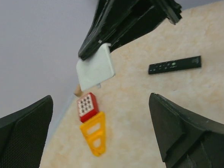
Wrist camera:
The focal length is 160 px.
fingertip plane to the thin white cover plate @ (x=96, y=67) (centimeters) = 2.7
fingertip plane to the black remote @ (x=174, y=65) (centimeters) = 25.4
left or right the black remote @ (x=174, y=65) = right
